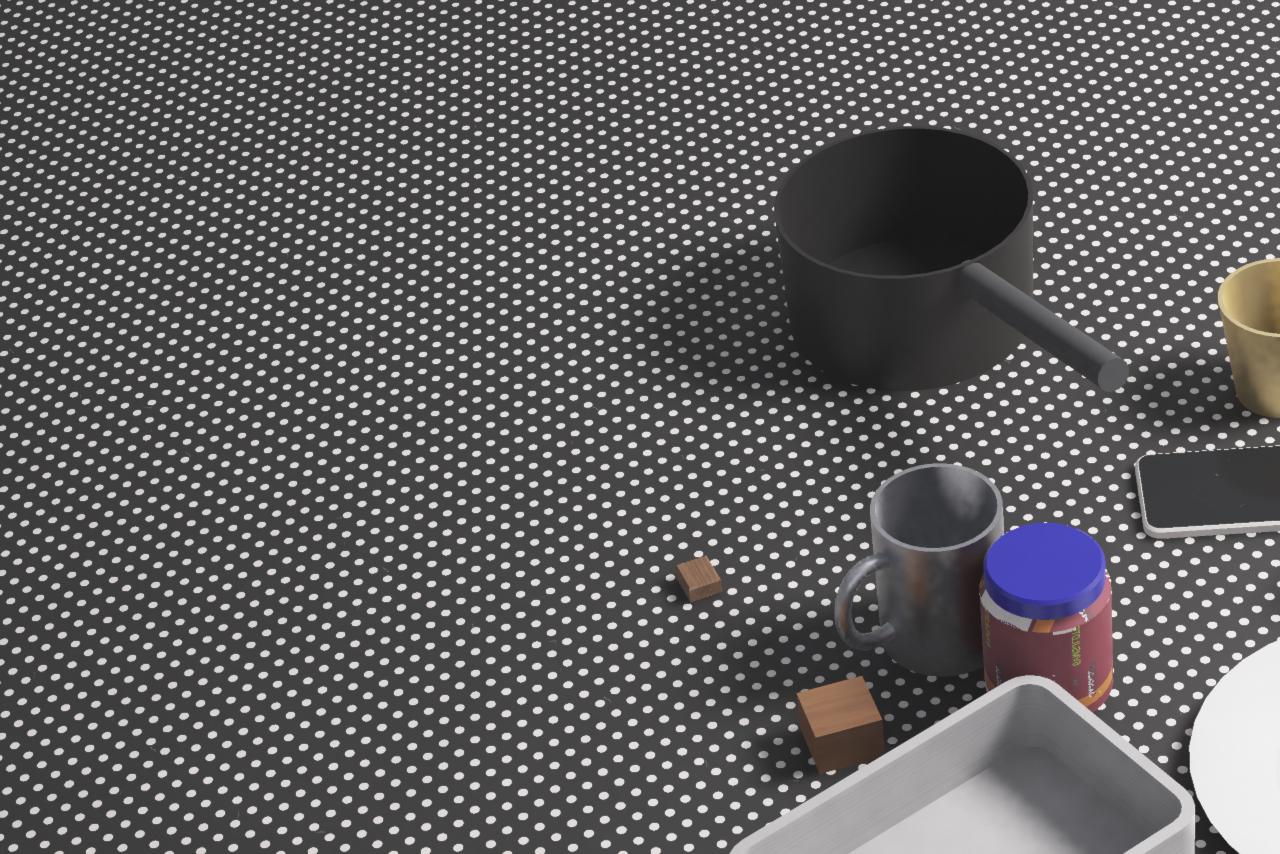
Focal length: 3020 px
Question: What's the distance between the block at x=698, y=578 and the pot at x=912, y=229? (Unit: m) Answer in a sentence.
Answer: Measured point to point, the block at x=698, y=578 and the pot at x=912, y=229 are 0.37 meters apart.

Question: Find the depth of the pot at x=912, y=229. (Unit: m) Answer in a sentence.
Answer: The estimated depth of the pot at x=912, y=229 from the camera is 2.10 meters.

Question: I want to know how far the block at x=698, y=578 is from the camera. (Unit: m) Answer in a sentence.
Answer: The block at x=698, y=578 appears at a camera distance of 1.85 meters.

